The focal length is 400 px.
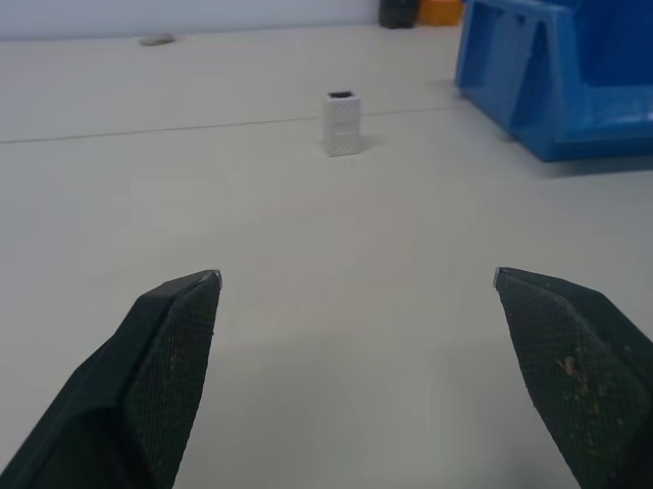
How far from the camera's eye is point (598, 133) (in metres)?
0.237

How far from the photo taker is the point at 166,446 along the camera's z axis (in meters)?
0.068

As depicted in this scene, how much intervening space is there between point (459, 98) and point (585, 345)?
0.347 metres

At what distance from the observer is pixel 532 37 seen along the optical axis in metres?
0.249

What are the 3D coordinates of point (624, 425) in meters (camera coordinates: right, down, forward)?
(0.044, 0.027, 0.059)

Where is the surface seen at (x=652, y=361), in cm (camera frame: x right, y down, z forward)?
(5.0, 1.8, 6.0)

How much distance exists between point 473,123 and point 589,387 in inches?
11.44

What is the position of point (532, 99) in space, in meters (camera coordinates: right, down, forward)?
(0.137, -0.098, 0.266)

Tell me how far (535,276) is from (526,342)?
15 millimetres

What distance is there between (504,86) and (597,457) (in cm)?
28.6

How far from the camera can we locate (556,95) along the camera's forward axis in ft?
0.781

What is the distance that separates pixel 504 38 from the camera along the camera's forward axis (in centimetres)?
28.4

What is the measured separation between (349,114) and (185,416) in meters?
0.220

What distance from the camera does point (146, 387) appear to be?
62mm

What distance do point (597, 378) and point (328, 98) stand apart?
22.7cm

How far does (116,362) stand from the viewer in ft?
0.202

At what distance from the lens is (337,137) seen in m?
0.264

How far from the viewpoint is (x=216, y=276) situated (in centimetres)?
10.4
